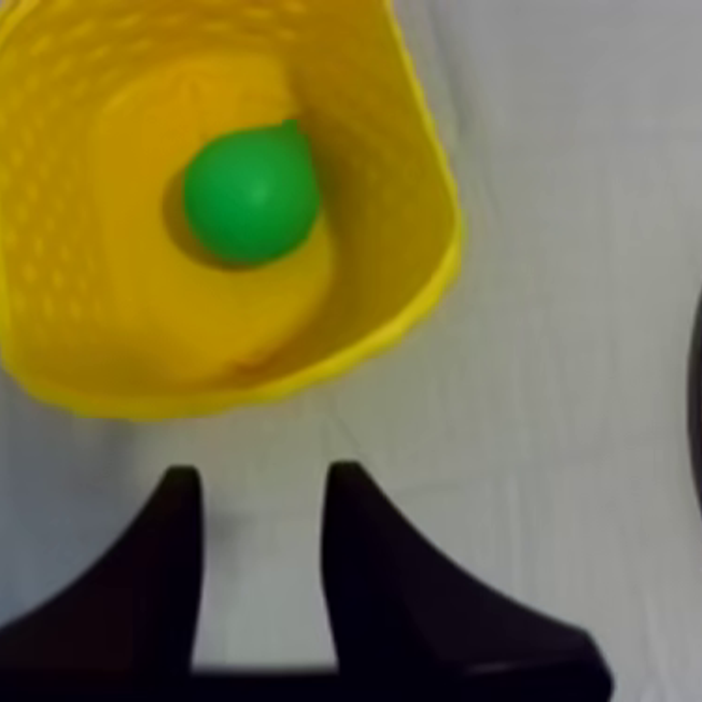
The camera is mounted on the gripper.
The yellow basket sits 302 mm from the camera.
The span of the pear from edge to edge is 67 mm.
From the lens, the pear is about 337 mm away.
